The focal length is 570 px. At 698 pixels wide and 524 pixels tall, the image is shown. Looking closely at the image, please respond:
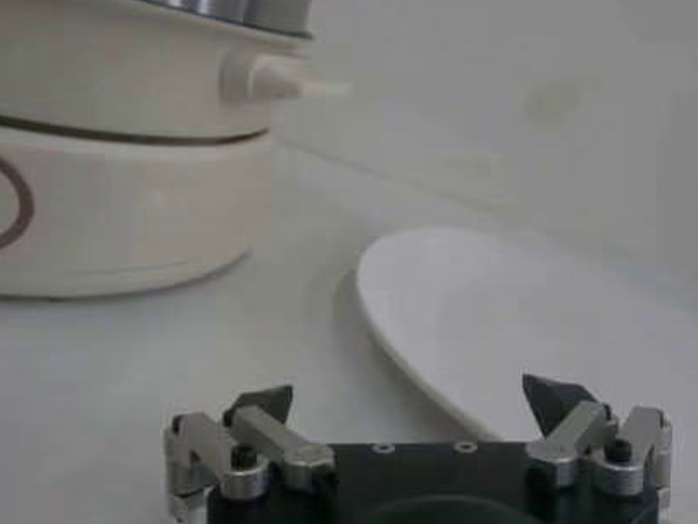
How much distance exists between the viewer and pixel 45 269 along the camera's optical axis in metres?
0.274

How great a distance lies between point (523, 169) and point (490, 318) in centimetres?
33.0

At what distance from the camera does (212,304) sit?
335 millimetres

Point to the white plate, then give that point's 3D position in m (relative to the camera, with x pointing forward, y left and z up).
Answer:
(588, 364), at (0.375, -0.163, -0.070)

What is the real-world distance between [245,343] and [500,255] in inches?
10.04

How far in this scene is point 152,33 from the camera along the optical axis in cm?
24.5

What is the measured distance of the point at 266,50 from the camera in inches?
11.41

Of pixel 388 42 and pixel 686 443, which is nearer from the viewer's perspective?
pixel 686 443

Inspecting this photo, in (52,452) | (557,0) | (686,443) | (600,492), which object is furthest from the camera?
(557,0)

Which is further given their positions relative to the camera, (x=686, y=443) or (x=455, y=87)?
(x=455, y=87)

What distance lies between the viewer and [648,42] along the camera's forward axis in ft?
1.980

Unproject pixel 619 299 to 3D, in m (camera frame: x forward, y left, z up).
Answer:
(0.468, -0.230, -0.032)

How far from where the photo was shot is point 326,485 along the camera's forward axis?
14.5 centimetres

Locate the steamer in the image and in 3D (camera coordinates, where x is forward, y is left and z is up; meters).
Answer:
[54, 174], at (0.254, 0.128, 0.038)

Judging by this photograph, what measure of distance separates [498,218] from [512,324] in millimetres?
298

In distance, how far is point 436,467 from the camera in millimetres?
152

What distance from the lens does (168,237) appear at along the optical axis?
0.993ft

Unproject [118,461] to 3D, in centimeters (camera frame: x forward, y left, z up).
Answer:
(21.7, 8.6, -7.4)

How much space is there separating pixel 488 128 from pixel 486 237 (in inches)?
9.06
